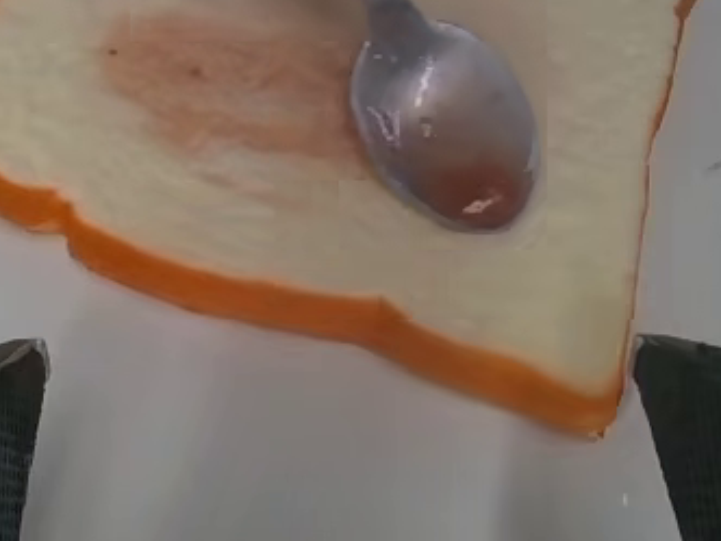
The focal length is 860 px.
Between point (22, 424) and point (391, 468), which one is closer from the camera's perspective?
point (22, 424)

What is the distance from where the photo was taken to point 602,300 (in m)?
0.144

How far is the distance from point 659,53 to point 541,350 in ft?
0.232

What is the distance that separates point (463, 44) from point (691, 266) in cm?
5.7

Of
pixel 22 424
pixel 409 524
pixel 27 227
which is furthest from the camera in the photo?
pixel 27 227

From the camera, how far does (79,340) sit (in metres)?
0.143

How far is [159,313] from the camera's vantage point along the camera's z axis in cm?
14.7

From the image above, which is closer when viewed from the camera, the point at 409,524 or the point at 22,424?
the point at 22,424

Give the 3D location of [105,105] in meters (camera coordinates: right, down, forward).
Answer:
(-0.047, -0.031, 0.156)

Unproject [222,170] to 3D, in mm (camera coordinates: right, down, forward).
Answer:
(-24, -18, 150)

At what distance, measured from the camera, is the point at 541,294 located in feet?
0.469

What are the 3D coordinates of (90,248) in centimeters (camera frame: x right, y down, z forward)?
(-4.7, -0.4, 14.6)

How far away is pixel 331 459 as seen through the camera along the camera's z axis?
136 mm

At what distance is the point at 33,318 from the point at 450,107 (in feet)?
0.267

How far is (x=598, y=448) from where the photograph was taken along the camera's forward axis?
0.461 ft

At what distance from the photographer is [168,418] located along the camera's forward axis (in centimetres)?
13.7

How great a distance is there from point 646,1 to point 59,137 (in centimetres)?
11.9

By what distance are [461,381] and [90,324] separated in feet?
0.209

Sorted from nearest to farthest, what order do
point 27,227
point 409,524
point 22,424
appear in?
point 22,424 → point 409,524 → point 27,227

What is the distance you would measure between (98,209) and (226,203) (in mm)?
22

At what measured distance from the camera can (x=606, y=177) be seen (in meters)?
0.156

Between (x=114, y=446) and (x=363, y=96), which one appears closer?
(x=114, y=446)

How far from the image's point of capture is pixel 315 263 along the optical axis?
0.465 feet
